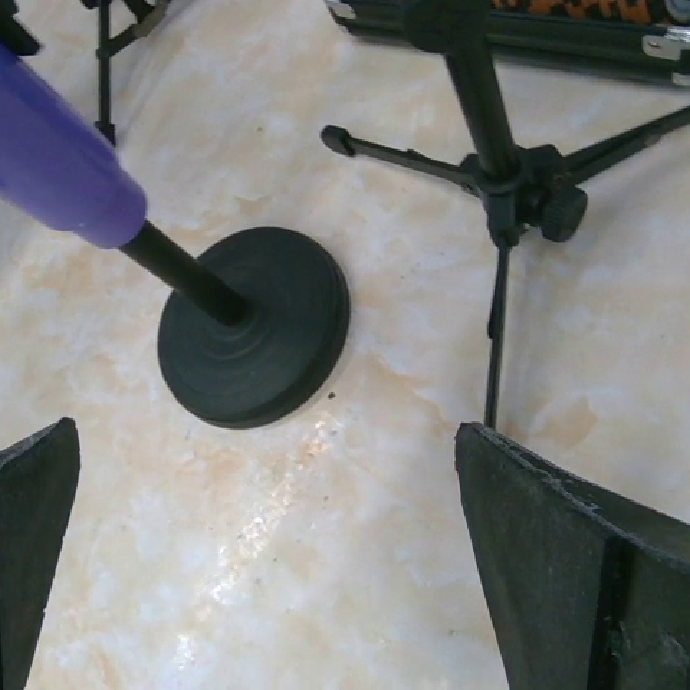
### Which way should the end effector shift to line up with the tripod stand at <526, 180>, left or right?
Right.

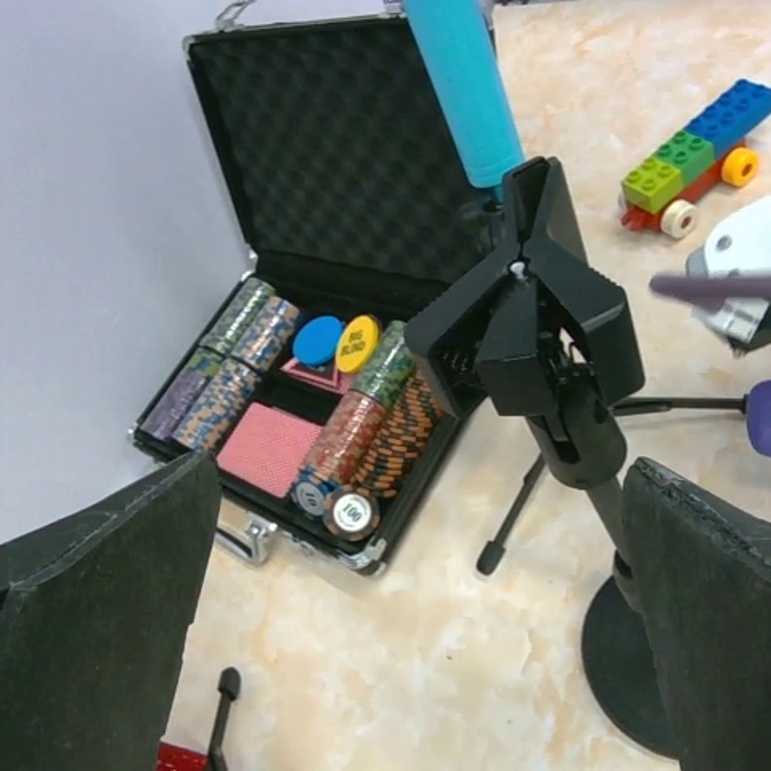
### Which way should the end effector shift to line up with the light blue microphone, left or right?
Right.

